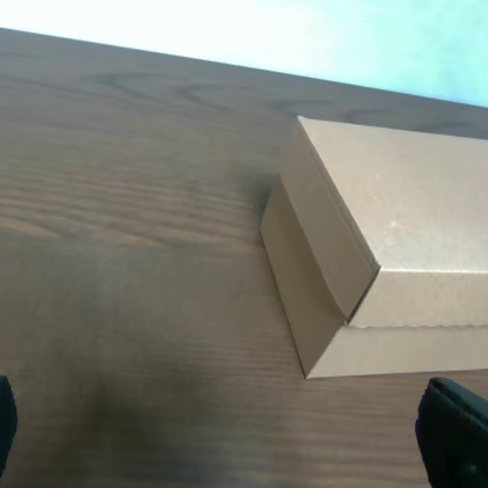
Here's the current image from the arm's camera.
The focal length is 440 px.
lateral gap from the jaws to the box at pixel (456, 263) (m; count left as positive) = -0.114
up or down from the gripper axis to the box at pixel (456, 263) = down
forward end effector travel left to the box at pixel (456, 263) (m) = 0.110
